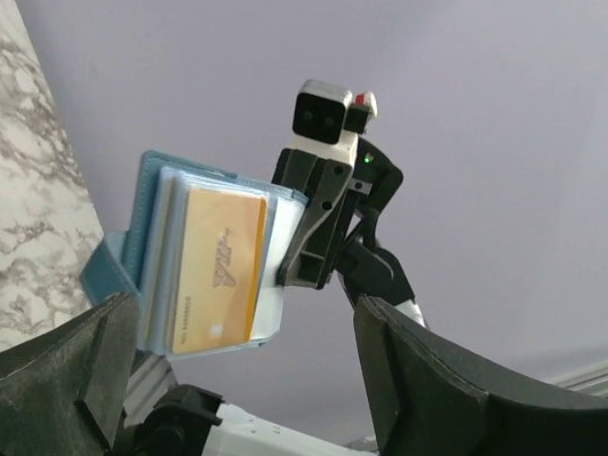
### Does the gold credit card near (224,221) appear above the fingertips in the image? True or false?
true

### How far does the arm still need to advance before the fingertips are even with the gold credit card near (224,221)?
~9.0 cm

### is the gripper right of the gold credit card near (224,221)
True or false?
true

